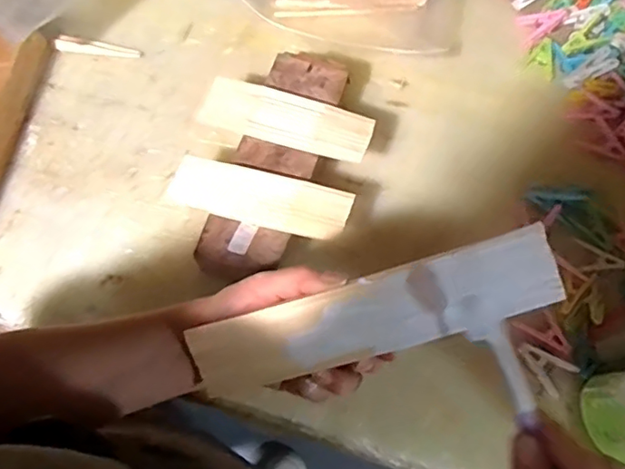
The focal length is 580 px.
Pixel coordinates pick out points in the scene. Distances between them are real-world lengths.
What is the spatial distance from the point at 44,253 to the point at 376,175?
374 millimetres

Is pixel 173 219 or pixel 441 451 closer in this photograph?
pixel 441 451

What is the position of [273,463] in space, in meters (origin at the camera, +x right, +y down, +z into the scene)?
(-0.089, 0.506, 1.279)

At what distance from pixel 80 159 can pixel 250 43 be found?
0.808 ft

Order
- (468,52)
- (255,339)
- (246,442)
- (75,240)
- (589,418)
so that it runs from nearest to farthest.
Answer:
(255,339), (589,418), (75,240), (468,52), (246,442)

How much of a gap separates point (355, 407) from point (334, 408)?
0.066 ft

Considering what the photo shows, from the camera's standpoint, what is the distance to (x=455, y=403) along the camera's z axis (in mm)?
558

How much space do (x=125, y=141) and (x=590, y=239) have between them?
51.6 cm

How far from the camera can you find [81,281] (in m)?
0.599

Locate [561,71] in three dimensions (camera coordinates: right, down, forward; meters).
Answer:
(0.285, -0.188, 0.679)

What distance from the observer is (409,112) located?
0.676m

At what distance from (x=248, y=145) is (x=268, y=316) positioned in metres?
0.257

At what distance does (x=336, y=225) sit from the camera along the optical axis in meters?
0.554

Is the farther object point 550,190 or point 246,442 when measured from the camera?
point 246,442

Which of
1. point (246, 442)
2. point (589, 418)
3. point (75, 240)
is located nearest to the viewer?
point (589, 418)

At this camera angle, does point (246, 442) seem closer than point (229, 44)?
No

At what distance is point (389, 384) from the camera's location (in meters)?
0.562

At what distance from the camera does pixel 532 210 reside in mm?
626

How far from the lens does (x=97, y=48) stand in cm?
67.9

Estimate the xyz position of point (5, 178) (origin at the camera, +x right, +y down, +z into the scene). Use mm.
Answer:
(-350, -64, 635)

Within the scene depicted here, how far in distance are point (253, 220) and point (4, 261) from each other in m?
0.284

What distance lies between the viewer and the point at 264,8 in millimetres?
698

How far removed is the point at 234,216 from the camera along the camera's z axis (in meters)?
0.559
